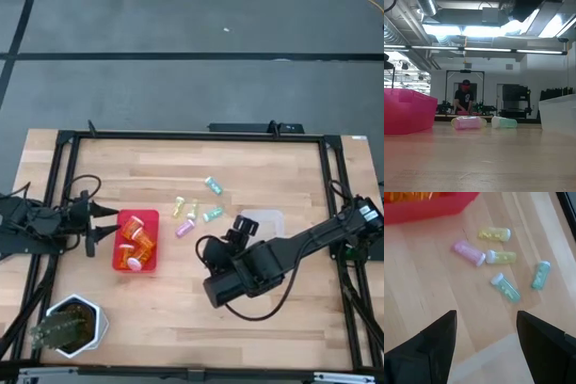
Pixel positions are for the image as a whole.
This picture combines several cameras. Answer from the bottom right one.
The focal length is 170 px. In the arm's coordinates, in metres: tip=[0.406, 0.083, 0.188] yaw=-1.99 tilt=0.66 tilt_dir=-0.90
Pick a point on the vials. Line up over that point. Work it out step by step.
Vials: at (507, 289)
Where the gripper would land: (439, 321)
Offset right in the image ≈ 0.126 m
Offset up in the image ≈ 0.064 m
Image right, in the arm's axes = (cos(yaw), sin(yaw)) = (cos(-1.99), sin(-1.99)) = (-0.407, -0.913)
Image up, in the arm's axes = (-sin(yaw), cos(yaw)) = (0.913, -0.407)
Move = offset right × image right + offset up × image up = 0.126 × (-0.407, -0.913) + 0.064 × (0.913, -0.407) = (0.007, -0.141) m
Goal = tip + move = (0.406, 0.083) + (0.007, -0.141) = (0.413, -0.058) m
Length of the move = √(0.007² + (-0.141)²) = 0.141 m
Lined up before the move (within 0.02 m)? 0.141 ≥ 0.02, so no
